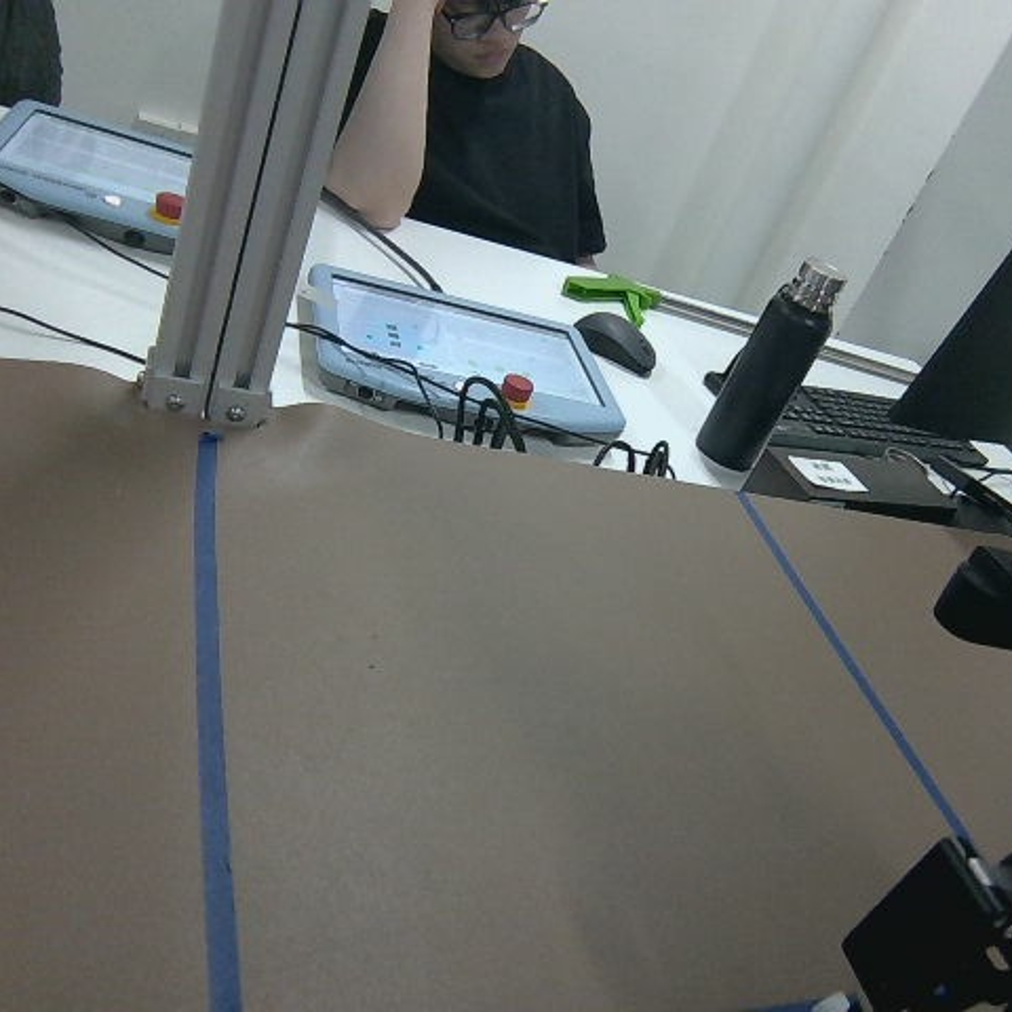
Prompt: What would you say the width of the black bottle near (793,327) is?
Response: Around 6.7 centimeters, I'd say.

